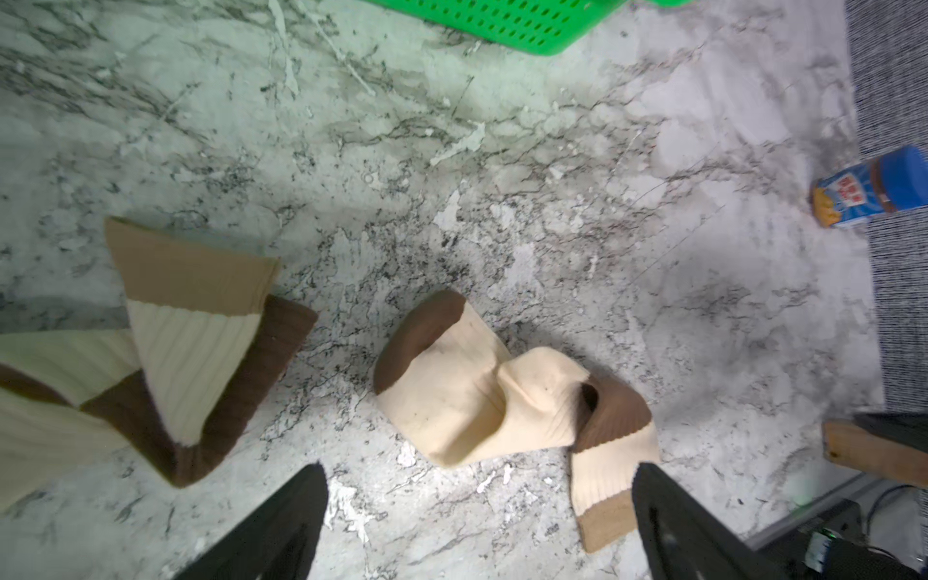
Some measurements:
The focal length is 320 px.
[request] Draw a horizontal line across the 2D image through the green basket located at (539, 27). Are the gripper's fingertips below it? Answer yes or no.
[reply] Yes.
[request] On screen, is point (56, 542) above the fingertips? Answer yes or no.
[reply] No.
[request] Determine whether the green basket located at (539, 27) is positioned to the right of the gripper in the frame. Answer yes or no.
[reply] yes
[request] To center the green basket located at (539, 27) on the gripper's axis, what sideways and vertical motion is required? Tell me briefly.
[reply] Move 0.039 m right and 0.135 m up.
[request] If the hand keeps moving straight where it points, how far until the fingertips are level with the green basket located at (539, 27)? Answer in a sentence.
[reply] The approach-axis offset between the TCP and the green basket located at (539, 27) is 0.177 m.
